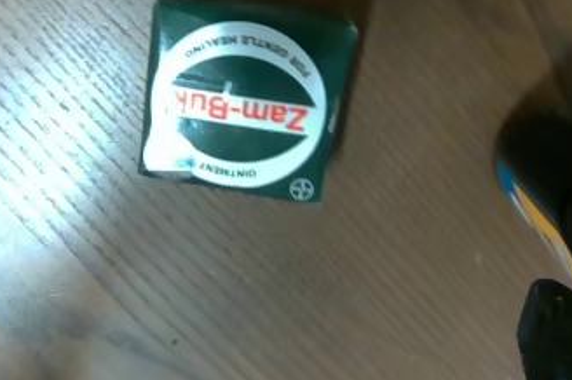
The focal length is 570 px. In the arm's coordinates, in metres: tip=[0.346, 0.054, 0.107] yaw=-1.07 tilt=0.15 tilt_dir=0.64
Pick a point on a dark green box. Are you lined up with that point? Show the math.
Dark green box: pixel (250, 68)
Going straight down, the gripper lands at: (240, 129)
Offset right in the picture ≈ 0.003 m
Offset up in the picture ≈ 0.020 m
Picture right, in the arm's axes = (cos(yaw), sin(yaw)) = (cos(-1.07), sin(-1.07)) = (0.480, -0.877)
Picture up, in the arm's axes = (-sin(yaw), cos(yaw)) = (0.877, 0.480)
Move = offset right · picture right + offset up · picture up = 0.003 · (0.480, -0.877) + 0.020 · (0.877, 0.480) = (0.019, 0.007) m
Target = tip + move = (0.346, 0.054) + (0.019, 0.007) = (0.365, 0.061) m
Length of the move = √(0.019² + 0.007²) = 0.02025 m
Lined up (within 0.02 m)? 0.02025 ≥ 0.02, so no
